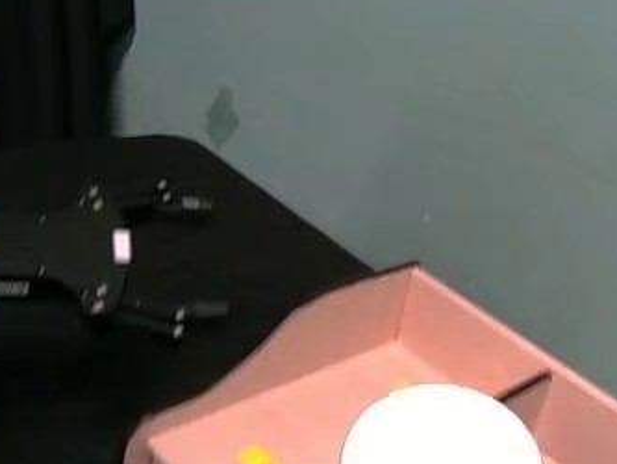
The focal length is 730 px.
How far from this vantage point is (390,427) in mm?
126

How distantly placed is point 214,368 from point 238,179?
0.346 m

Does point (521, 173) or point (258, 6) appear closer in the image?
point (521, 173)

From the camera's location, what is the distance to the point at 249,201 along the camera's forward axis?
0.810m

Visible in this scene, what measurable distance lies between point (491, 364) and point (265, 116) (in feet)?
1.607

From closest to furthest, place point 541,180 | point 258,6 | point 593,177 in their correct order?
point 593,177 < point 541,180 < point 258,6

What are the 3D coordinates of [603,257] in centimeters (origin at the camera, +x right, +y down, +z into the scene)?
(21.4, 1.8, 51.2)

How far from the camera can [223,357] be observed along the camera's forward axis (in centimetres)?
56.1

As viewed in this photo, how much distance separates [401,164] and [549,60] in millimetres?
180

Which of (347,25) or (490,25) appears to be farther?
(347,25)

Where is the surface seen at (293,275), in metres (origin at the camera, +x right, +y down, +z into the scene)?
(-0.012, 0.041, 0.683)

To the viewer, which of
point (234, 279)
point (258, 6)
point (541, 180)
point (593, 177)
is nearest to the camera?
point (593, 177)

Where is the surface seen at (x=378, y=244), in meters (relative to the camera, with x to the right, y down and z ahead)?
(0.069, 0.012, 0.707)

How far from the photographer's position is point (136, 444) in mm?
356

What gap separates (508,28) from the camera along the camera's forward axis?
543mm

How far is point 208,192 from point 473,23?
0.361 m

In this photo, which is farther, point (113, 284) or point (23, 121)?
point (23, 121)

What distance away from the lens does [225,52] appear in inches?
33.79

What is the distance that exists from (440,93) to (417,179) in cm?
8.0

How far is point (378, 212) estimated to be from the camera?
2.293ft

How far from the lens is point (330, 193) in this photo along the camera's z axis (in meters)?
0.751

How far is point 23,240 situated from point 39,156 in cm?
46.8

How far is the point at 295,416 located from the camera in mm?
385
